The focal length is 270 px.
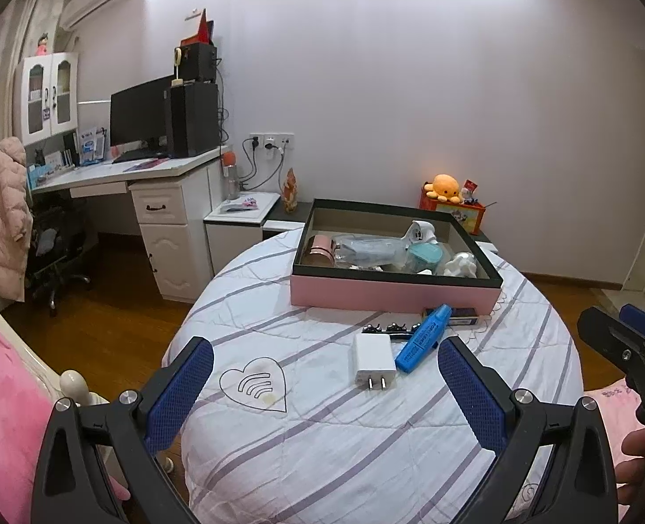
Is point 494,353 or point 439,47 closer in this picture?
point 494,353

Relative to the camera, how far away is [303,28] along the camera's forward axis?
1.026 metres

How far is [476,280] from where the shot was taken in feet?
1.009

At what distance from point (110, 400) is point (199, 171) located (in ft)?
3.609

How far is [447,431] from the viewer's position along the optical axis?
194 mm

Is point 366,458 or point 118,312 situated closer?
point 366,458

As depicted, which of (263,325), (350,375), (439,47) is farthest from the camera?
(439,47)

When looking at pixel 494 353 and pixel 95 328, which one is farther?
pixel 95 328

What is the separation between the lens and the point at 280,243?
1.548ft

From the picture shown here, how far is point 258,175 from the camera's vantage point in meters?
1.472

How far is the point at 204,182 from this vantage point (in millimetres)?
1180

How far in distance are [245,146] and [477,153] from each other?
4.351ft

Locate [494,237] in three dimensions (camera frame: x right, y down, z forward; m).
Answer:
(1.137, -0.159, 1.537)

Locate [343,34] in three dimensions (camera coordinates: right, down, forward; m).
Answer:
(0.106, -1.167, 1.035)

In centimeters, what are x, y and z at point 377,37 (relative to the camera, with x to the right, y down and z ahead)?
(28.1, -115.5, 102.5)

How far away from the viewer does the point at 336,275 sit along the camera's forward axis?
1.042 feet

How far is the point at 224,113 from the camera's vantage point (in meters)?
1.294

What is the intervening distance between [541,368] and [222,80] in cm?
170.2

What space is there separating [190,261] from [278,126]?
83.6 centimetres

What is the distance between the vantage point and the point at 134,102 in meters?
1.094

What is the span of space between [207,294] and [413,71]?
1430mm

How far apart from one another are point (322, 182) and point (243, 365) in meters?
1.339

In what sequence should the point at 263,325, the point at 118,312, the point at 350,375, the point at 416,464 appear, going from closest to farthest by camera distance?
1. the point at 416,464
2. the point at 350,375
3. the point at 263,325
4. the point at 118,312
